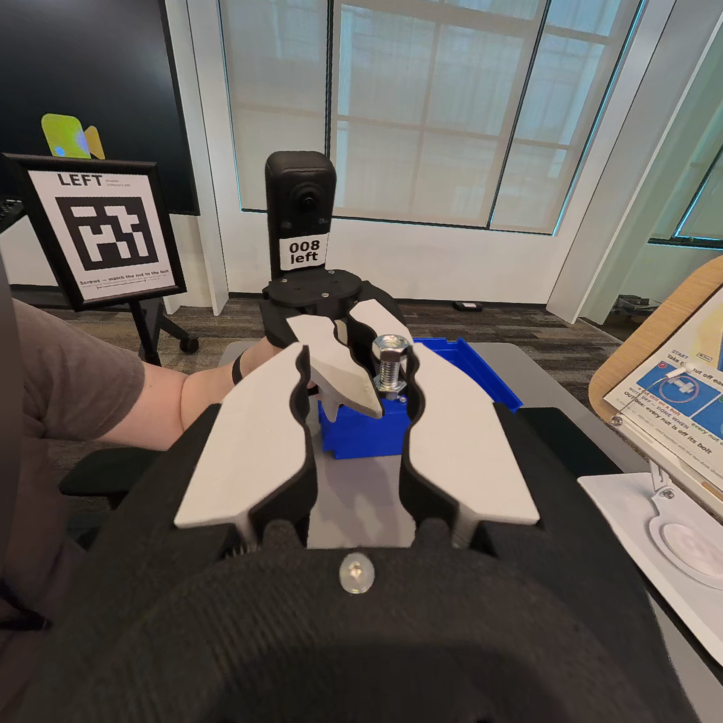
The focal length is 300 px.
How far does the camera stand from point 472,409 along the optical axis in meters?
0.090

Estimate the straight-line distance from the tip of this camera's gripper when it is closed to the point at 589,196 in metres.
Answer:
3.737

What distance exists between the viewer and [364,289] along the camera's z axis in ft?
0.782

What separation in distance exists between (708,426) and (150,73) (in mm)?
1594

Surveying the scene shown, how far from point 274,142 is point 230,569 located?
9.755ft

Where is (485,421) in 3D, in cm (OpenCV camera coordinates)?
(3.5, 1.7, 8.6)

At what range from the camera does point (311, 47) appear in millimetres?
2124

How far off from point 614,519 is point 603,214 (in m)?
3.324

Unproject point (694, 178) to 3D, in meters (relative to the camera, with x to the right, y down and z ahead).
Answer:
(3.226, -1.772, 2.935)

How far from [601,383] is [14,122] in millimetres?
1783

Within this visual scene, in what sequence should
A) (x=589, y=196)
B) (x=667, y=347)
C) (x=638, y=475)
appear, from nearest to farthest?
(x=667, y=347), (x=638, y=475), (x=589, y=196)

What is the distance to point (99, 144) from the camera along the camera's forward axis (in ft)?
3.471

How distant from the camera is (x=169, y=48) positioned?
3.173 ft

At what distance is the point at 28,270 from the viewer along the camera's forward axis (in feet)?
7.956

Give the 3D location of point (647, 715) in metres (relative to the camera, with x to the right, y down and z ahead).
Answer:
(0.035, 0.044, 0.037)

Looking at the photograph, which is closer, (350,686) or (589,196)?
(350,686)

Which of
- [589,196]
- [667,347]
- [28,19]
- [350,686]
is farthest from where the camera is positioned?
[589,196]

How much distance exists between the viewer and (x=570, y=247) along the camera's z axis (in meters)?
3.051

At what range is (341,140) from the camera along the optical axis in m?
2.425

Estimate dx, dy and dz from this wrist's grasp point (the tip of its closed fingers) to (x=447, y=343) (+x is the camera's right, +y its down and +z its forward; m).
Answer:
(0.177, -0.030, 0.470)

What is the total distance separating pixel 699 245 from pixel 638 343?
177.03 inches

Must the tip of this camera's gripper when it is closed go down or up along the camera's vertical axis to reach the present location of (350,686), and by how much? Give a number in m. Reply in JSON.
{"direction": "down", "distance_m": 0.048}

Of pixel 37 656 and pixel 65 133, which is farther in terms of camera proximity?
pixel 65 133

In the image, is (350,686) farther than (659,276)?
No

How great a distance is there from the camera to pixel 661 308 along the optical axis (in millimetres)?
379

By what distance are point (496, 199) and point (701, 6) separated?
1.558 meters

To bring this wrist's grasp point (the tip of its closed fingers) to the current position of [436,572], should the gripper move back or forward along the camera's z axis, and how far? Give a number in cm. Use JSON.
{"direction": "back", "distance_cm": 9.5}
